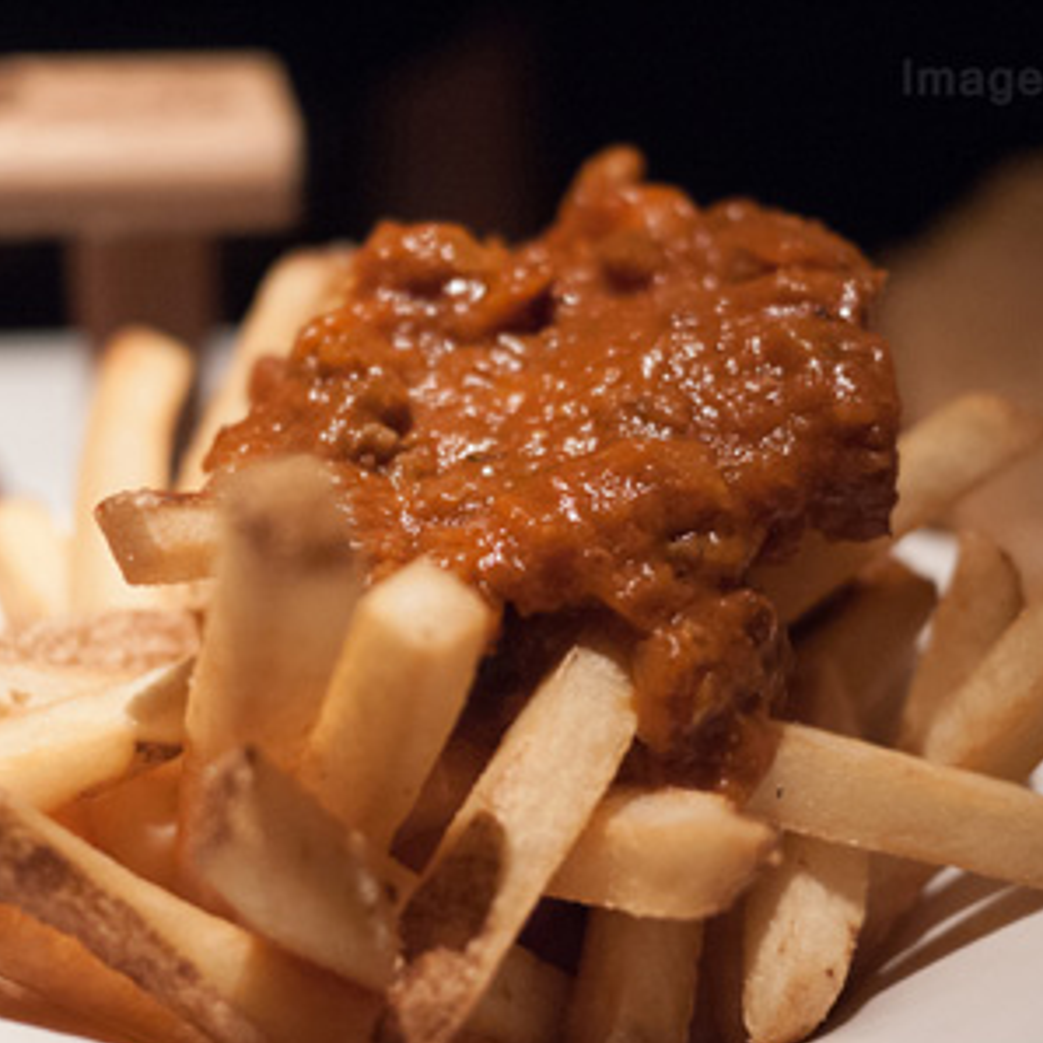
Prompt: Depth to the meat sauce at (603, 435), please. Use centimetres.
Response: 33.1 centimetres.

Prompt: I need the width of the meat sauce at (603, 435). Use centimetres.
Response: 8.0 centimetres.

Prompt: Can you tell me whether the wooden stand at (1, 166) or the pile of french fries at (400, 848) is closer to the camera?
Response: The pile of french fries.

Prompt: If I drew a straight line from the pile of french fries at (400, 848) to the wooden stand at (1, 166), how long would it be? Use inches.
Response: 10.4 inches.

